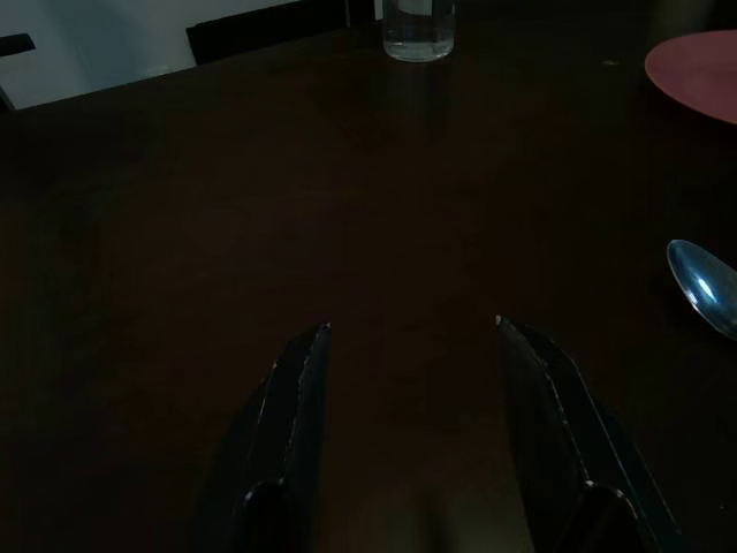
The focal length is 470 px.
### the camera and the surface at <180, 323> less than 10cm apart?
no

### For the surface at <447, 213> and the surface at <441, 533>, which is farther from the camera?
the surface at <447, 213>

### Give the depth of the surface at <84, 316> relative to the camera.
approximately 25.8cm

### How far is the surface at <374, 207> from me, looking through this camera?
approximately 31.1cm

